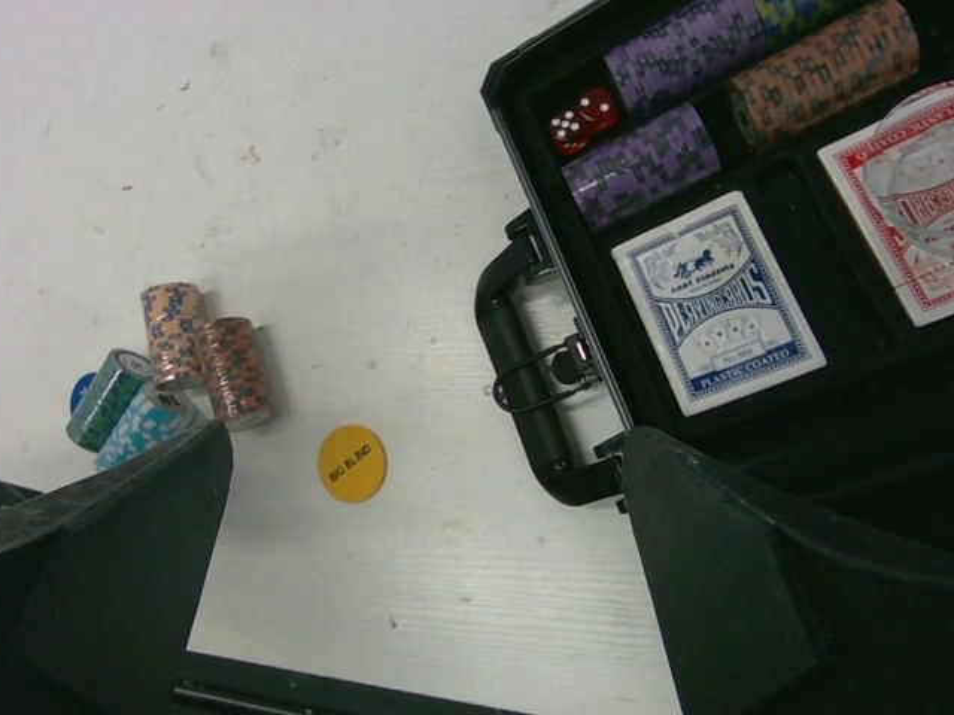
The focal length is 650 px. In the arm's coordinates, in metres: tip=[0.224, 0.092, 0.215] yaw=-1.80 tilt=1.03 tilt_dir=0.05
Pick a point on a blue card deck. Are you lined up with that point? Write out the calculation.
Blue card deck: at (717, 306)
Spot straight below the gripper: (597, 427)
Gap right in the image ≈ 0.061 m
Gap up in the image ≈ 0.056 m
Image right, in the arm's axes = (cos(yaw), sin(yaw)) = (cos(-1.80), sin(-1.80)) = (-0.227, -0.974)
Image up, in the arm's axes = (-sin(yaw), cos(yaw)) = (0.974, -0.227)
Move = gap right × image right + gap up × image up = 0.061 × (-0.227, -0.974) + 0.056 × (0.974, -0.227) = (0.041, -0.072) m
New position = tip + move = (0.224, 0.092) + (0.041, -0.072) = (0.265, 0.020) m
Distance to move = √(0.041² + (-0.072)²) = 0.083 m
Lined up (within 0.02 m)? 0.083 ≥ 0.02, so no
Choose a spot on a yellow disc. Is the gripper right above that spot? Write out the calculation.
Yellow disc: at (352, 453)
Spot straight below the gripper: (597, 427)
Gap right in the image ≈ -0.150 m
Gap up in the image ≈ -0.017 m
Image right, in the arm's axes = (cos(yaw), sin(yaw)) = (cos(-1.80), sin(-1.80)) = (-0.227, -0.974)
Image up, in the arm's axes = (-sin(yaw), cos(yaw)) = (0.974, -0.227)
Move = gap right × image right + gap up × image up = -0.150 × (-0.227, -0.974) + (-0.017) × (0.974, -0.227) = (0.017, 0.150) m
New position = tip + move = (0.224, 0.092) + (0.017, 0.150) = (0.241, 0.242) m
Distance to move = √(0.017² + 0.150²) = 0.151 m
Lined up (within 0.02 m)? 0.151 ≥ 0.02, so no
